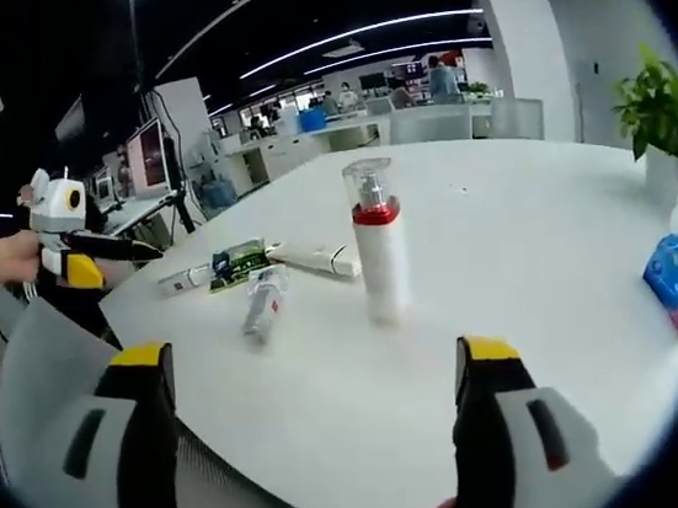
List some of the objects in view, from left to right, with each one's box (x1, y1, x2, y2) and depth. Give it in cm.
1. computer monitor: [127, 118, 171, 198]; 70.2 cm
2. white tube: [158, 263, 213, 296]; 42.4 cm
3. white tube: [242, 266, 288, 344]; 33.5 cm
4. blue box: [299, 107, 327, 133]; 290.8 cm
5. white red spray bottle: [343, 159, 411, 325]; 20.9 cm
6. computer monitor: [359, 73, 388, 90]; 481.5 cm
7. gray office chair: [365, 97, 394, 116]; 320.3 cm
8. gray office chair: [390, 105, 471, 145]; 99.4 cm
9. computer monitor: [391, 62, 425, 80]; 408.5 cm

